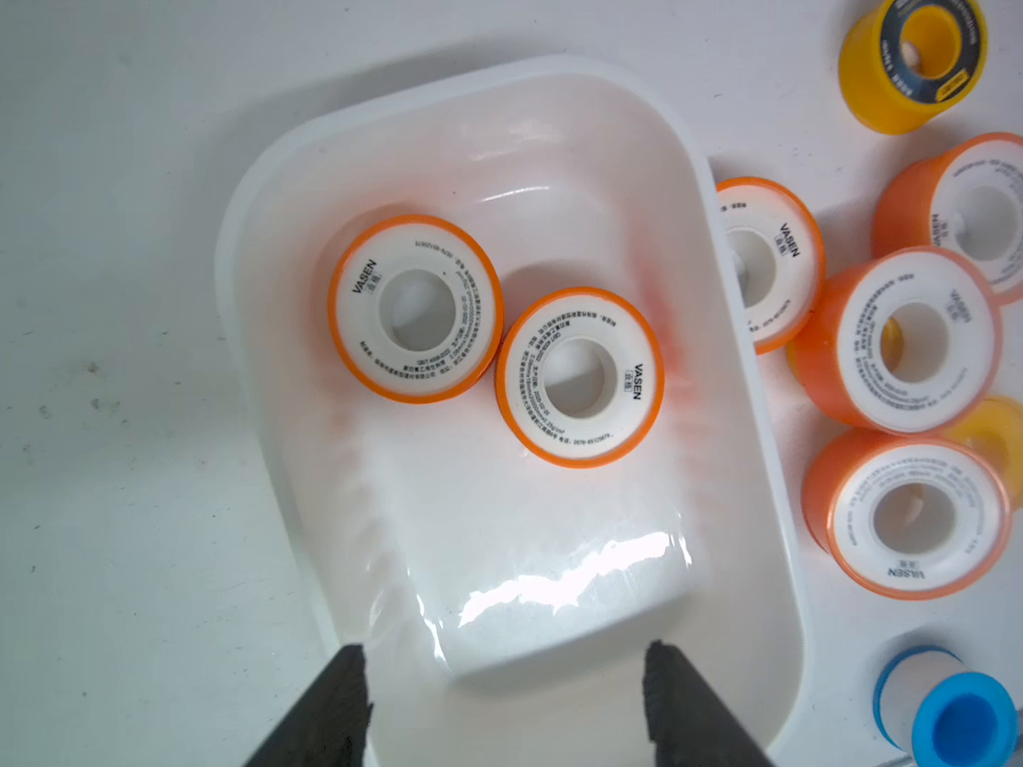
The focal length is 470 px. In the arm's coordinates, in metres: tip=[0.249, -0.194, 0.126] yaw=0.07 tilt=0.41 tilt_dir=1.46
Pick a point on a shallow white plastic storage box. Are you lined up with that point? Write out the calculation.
Shallow white plastic storage box: pixel (512, 541)
Going straight down, the gripper lands at: (502, 500)
Gap right in the image: about 0.004 m
Gap up in the image: about -0.018 m
Image right, in the arm's axes = (cos(yaw), sin(yaw)) = (cos(0.07), sin(0.07)) = (0.998, 0.070)
Image up, in the arm's axes = (-sin(yaw), cos(yaw)) = (-0.070, 0.998)
Move = gap right * image right + gap up * image up = 0.004 * (0.998, 0.070) + (-0.018) * (-0.070, 0.998) = (0.005, -0.018) m
Target = tip + move = (0.249, -0.194) + (0.005, -0.018) = (0.254, -0.212) m
Length of the move = sqrt(0.005^2 + (-0.018)^2) = 0.019 m
Lined up (within 0.02 m)? 0.019 < 0.02, so yes
